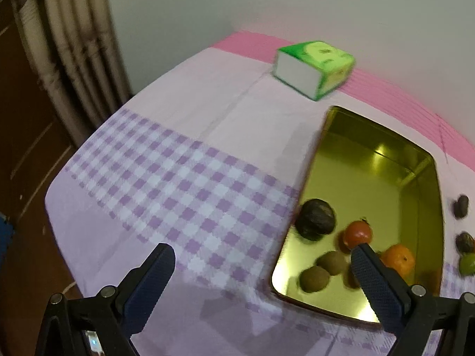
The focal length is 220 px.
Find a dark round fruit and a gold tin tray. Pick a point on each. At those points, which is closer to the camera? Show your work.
Dark round fruit: pixel (315, 218), depth: about 19.1 cm
Gold tin tray: pixel (387, 162), depth: about 27.7 cm
Depths: 19.1 < 27.7
Closer to the camera: dark round fruit
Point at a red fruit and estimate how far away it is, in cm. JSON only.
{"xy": [358, 234], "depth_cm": 19.1}
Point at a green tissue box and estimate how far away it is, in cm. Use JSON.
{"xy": [314, 64], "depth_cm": 28.8}
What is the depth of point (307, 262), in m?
0.197
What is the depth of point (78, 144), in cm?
73.9
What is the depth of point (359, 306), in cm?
17.6
